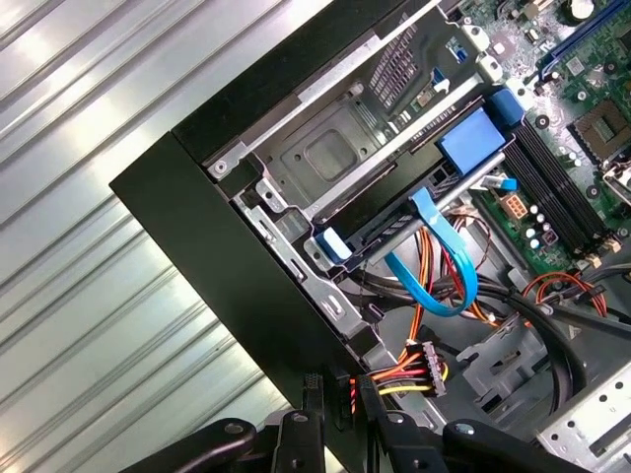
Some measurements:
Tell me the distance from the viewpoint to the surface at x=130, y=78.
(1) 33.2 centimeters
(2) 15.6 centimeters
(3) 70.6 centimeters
1
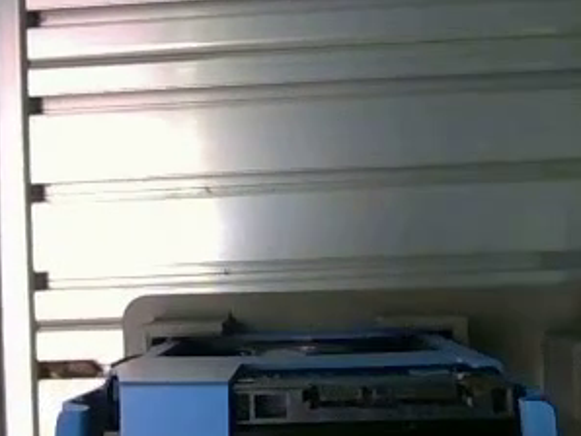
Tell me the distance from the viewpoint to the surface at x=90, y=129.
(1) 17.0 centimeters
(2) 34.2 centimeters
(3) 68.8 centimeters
2
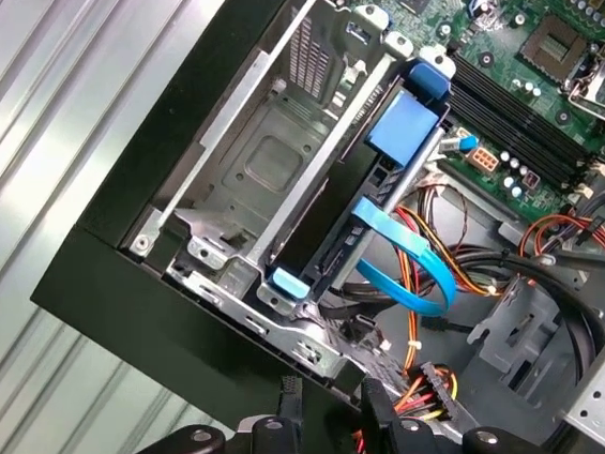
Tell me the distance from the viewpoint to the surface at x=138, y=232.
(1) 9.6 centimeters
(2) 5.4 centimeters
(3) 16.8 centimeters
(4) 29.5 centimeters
3
